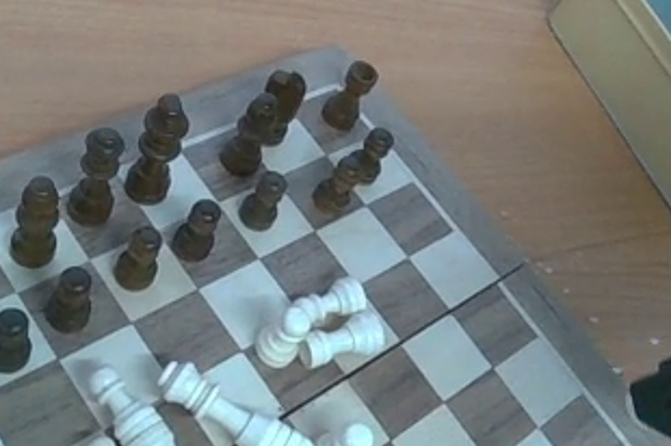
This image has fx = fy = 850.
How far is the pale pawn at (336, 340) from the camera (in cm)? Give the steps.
Actual size ~ 3.5 cm
Edges: (298, 350), (387, 328)
Size in the image = sqrt((387 - 298)**2 + (350 - 328)**2) = 92 px
Depth = focal length * actual size / size in the image = 850 * 3.5 / 92 = 32.3 cm
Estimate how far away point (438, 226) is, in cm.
38.0
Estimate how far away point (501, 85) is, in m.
0.48
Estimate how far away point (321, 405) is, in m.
0.32
